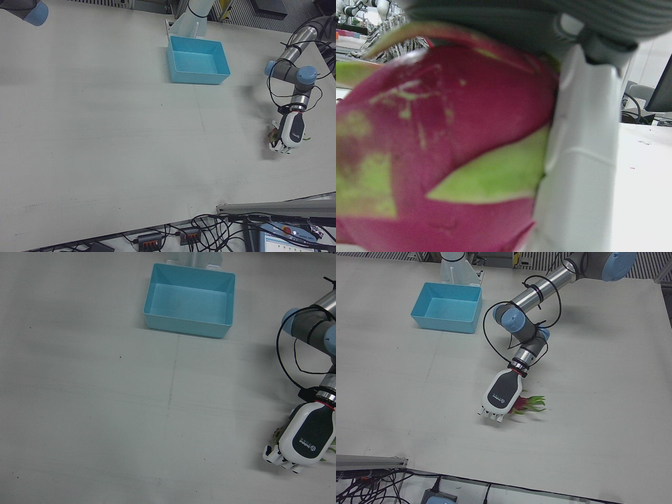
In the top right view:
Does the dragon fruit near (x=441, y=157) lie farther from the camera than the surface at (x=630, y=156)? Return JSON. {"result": false}
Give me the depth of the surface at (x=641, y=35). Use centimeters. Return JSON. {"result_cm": 6.4}
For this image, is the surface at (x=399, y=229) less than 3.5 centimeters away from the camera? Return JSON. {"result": false}
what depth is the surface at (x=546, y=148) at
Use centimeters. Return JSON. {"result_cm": 7.2}
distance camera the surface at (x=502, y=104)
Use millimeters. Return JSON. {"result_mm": 70}
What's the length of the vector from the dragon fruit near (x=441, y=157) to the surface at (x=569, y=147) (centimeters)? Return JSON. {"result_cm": 3.5}
